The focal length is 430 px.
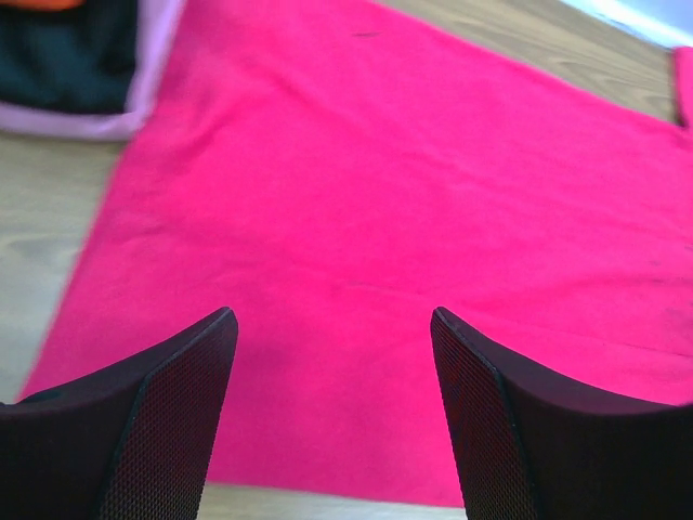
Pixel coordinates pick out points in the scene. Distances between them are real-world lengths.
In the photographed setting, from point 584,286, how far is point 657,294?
7.1 centimetres

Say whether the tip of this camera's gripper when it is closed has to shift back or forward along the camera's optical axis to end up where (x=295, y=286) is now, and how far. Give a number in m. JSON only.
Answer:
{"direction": "forward", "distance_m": 0.090}

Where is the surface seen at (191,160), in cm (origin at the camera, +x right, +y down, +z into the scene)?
(-8.8, -5.8, 23.5)

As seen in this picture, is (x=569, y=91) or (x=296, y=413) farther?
(x=569, y=91)

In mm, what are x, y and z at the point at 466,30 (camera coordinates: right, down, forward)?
(90, -181, 324)

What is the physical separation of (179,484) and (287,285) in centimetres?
14.3

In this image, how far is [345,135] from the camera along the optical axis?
0.27m

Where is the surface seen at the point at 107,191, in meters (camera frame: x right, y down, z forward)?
(-0.128, -0.039, 0.223)

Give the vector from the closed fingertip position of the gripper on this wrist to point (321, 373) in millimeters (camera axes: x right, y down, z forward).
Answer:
(-9, 40, 84)

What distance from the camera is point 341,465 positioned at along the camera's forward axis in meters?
0.23

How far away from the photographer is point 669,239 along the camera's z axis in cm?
33.5

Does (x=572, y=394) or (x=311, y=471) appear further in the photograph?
(x=311, y=471)

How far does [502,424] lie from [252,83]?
24.1cm

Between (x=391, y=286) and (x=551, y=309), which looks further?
(x=551, y=309)

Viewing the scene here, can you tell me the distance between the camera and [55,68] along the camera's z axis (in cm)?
17.8

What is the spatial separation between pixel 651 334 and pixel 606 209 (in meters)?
0.10

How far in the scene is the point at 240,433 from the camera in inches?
8.44

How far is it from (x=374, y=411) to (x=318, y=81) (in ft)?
0.67

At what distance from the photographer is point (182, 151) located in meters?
0.23

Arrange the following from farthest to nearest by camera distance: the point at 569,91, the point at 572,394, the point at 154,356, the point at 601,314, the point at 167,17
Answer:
the point at 569,91 → the point at 601,314 → the point at 167,17 → the point at 154,356 → the point at 572,394

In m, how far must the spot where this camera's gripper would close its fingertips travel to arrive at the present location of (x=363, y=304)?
0.10

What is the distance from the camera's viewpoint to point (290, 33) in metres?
0.27

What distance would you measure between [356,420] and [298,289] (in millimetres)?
79

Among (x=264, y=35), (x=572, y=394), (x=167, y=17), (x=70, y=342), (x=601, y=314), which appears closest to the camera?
(x=572, y=394)

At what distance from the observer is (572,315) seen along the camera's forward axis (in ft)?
0.95

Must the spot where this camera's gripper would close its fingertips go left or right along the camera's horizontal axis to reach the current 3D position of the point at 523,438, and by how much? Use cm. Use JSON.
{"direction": "right", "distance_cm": 3.6}

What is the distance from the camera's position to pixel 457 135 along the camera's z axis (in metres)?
0.30
